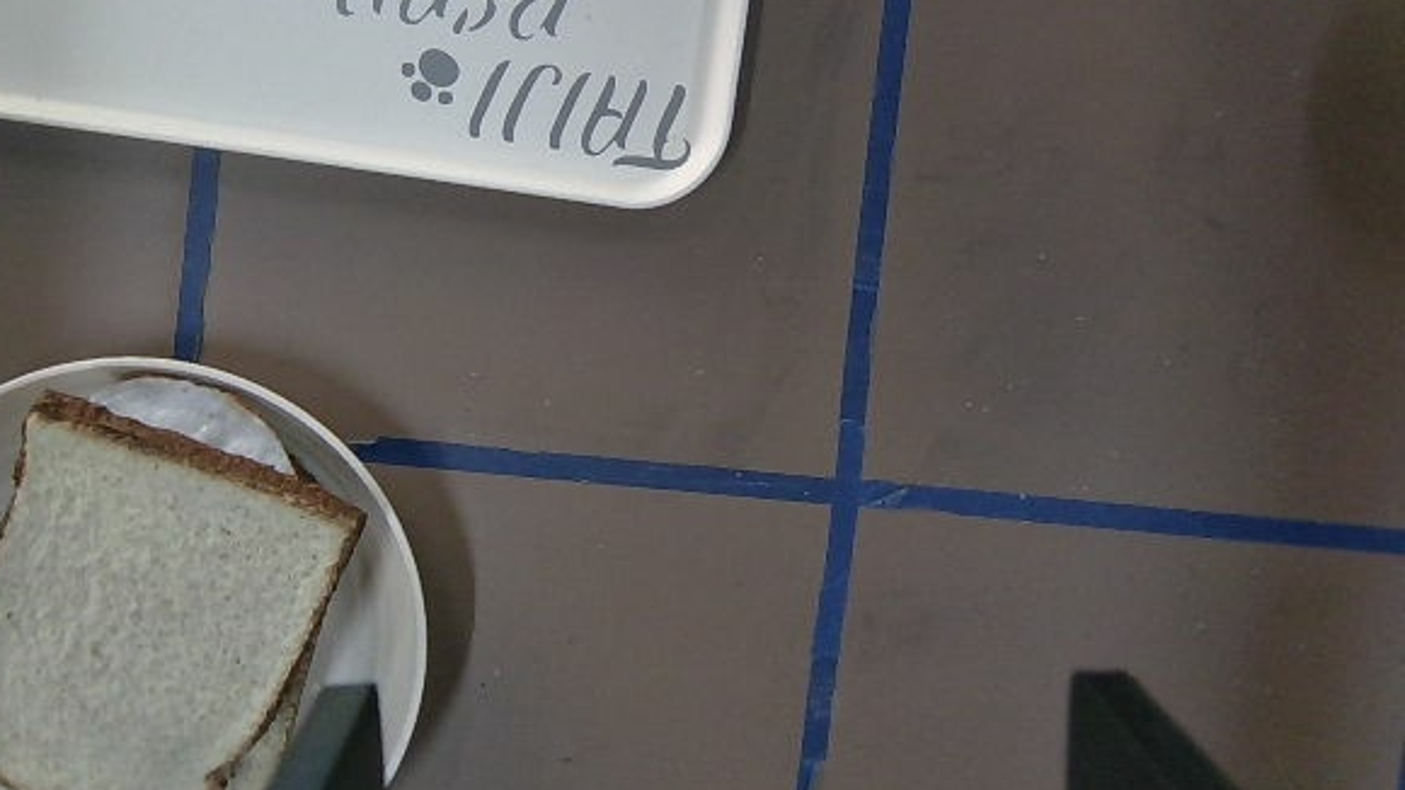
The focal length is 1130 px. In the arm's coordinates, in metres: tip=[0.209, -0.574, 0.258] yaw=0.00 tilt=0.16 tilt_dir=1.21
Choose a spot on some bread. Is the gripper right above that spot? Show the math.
Bread: pixel (158, 575)
Where the gripper would land: (631, 479)
Offset right in the picture ≈ -0.156 m
Offset up in the picture ≈ -0.021 m
Picture right, in the arm's axes = (cos(yaw), sin(yaw)) = (cos(0.00), sin(0.00)) = (1.000, 0.000)
Picture up, in the arm's axes = (-sin(yaw), cos(yaw)) = (0.000, 1.000)
Move = offset right · picture right + offset up · picture up = -0.156 · (1.000, 0.000) + (-0.021) · (0.000, 1.000) = (-0.156, -0.021) m
New position = tip + move = (0.209, -0.574) + (-0.156, -0.021) = (0.053, -0.595) m
Distance to move = √((-0.156)² + (-0.021)²) = 0.157 m
Lined up (within 0.02 m)? 0.157 ≥ 0.02, so no
